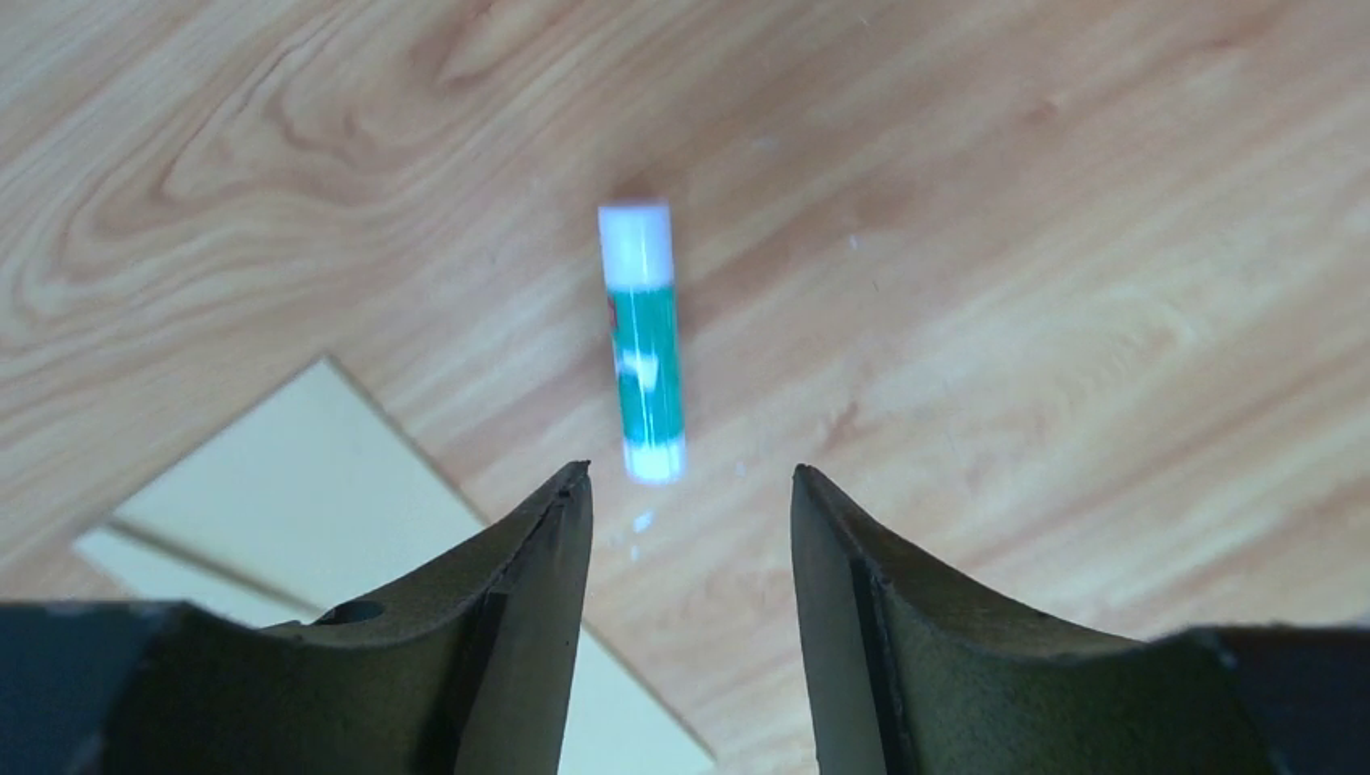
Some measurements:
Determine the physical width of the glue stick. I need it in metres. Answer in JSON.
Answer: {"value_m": 0.019}
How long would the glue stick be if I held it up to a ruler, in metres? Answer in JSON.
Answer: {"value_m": 0.084}
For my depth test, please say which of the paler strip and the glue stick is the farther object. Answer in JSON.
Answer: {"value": "paler strip"}
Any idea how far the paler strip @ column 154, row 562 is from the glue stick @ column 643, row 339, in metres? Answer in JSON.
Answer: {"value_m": 0.188}
